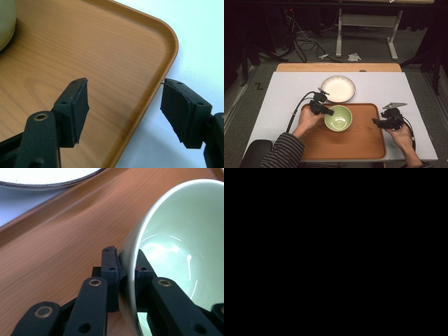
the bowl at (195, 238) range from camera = 14.4 cm
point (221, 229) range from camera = 11.7 cm
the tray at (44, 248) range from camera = 11.5 cm
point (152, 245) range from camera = 14.8 cm
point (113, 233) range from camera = 14.3 cm
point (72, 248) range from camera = 12.4 cm
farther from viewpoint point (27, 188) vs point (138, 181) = point (138, 181)
